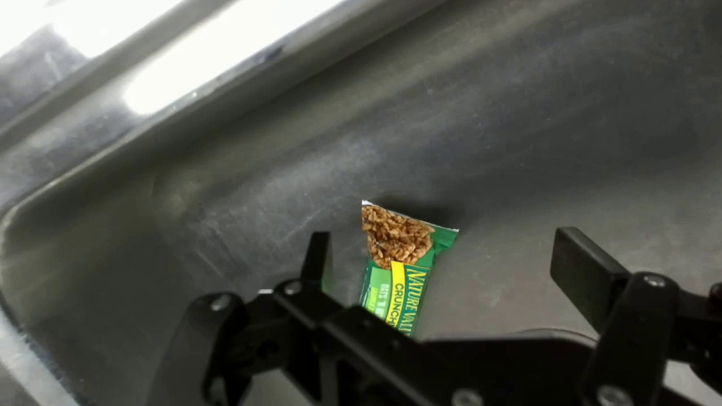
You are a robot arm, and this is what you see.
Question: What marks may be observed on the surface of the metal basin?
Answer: The metal surface bears faint scratches and scuff marks.

Question: Of the two, point (76, 203) and point (336, 201), which one is farther back? Reply in plain English.
Answer: The farther one is point (336, 201).

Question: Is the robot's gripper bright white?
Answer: No, the gripper is black.

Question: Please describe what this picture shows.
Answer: A black gripper is positioned over a grey metal basin in which a packaged Nature Valley bar is lying.

Question: Need depth of the green snack bar at (400, 270) from the camera. I need it in centimeters. Reply in plain English.
Answer: Somewhere near 25.8 cm.

Question: Depth reading at point (180, 194) in centimeters? Reply in plain English.
Answer: Roughly 26.7 cm from the viewpoint.

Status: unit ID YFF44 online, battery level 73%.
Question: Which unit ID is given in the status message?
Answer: The unit ID is YFF44.

